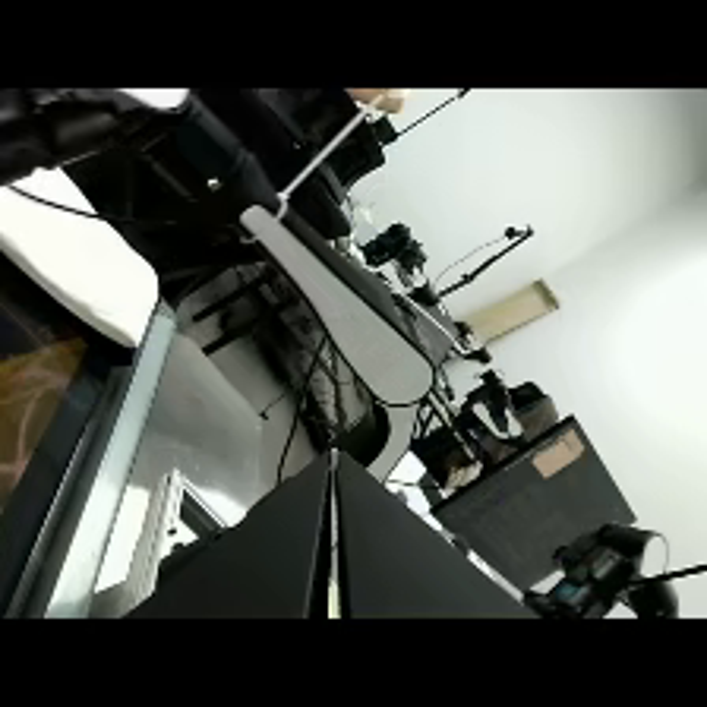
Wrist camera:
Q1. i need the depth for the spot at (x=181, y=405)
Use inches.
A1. roughly 44.2 inches

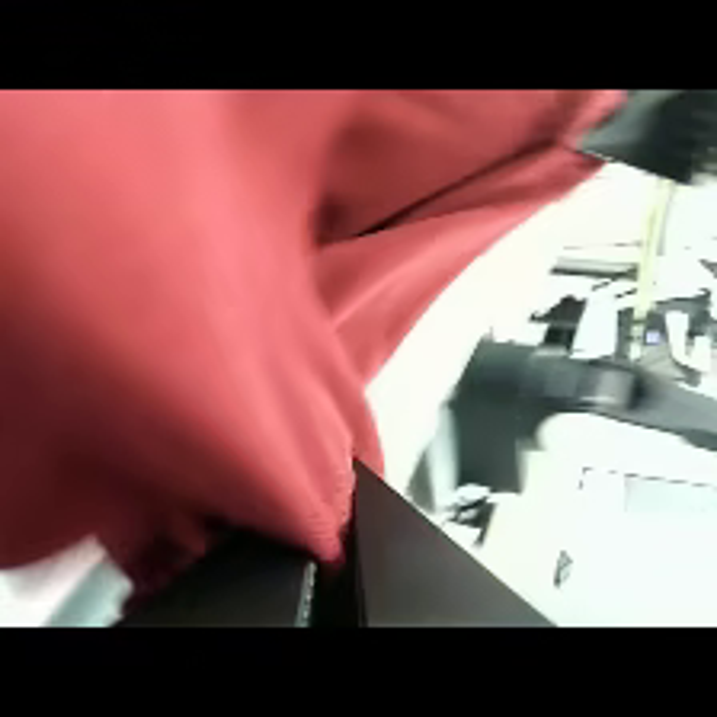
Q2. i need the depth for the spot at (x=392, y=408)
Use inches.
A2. roughly 22.7 inches

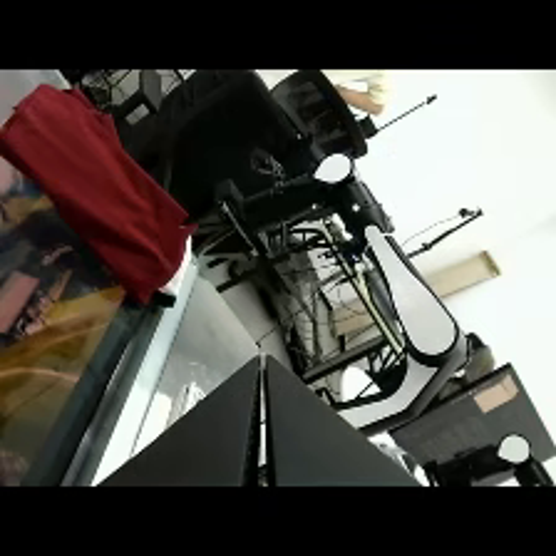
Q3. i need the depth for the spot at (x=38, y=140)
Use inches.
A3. roughly 33.8 inches

